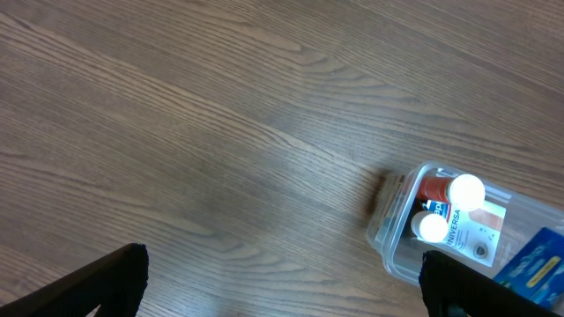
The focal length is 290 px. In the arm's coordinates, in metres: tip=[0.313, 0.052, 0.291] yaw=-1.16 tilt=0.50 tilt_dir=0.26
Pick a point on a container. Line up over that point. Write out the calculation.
Container: pixel (533, 214)
Where the gripper would land: (264, 191)
Gap right in the image ≈ 0.307 m
Gap up in the image ≈ -0.020 m
Image right, in the arm's axes = (cos(yaw), sin(yaw)) = (cos(-1.16), sin(-1.16)) = (0.399, -0.917)
Image up, in the arm's axes = (-sin(yaw), cos(yaw)) = (0.917, 0.399)
Move = gap right × image right + gap up × image up = 0.307 × (0.399, -0.917) + (-0.020) × (0.917, 0.399) = (0.104, -0.289) m
Target = tip + move = (0.313, 0.052) + (0.104, -0.289) = (0.417, -0.237) m
Distance to move = √(0.104² + (-0.289)²) = 0.307 m
Lined up already (within 0.02 m)? 0.307 ≥ 0.02, so no
